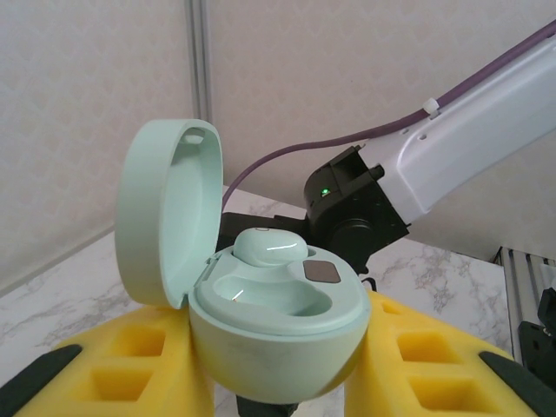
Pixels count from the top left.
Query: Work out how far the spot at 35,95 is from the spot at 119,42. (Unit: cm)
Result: 18.6 cm
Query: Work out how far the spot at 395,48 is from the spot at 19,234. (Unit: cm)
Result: 72.8 cm
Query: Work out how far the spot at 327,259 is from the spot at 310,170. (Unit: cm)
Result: 72.7 cm
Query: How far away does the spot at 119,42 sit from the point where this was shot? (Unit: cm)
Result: 61.5 cm
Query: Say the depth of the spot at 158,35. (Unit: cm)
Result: 69.0 cm
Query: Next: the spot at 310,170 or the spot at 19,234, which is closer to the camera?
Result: The spot at 19,234
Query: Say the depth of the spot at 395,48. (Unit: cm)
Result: 61.8 cm
